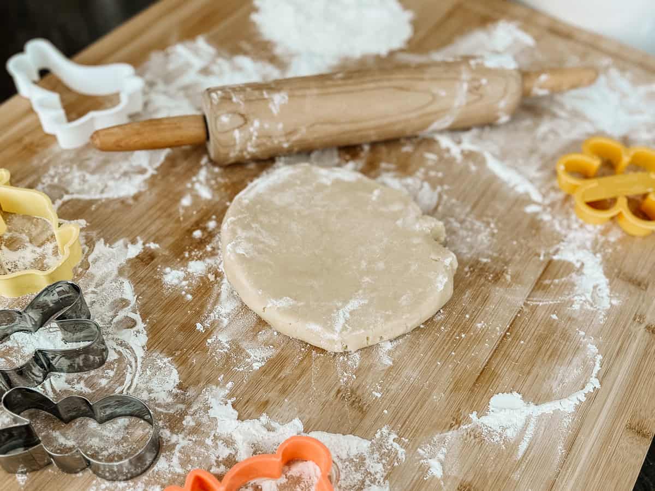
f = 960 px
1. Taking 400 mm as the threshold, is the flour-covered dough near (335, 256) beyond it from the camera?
yes
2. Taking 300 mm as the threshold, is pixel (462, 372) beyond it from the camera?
yes
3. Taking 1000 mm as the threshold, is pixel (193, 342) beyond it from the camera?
no
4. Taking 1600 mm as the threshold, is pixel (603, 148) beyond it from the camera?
no
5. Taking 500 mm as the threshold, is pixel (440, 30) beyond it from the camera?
yes
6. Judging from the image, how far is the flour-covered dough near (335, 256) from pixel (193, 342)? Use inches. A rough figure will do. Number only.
4
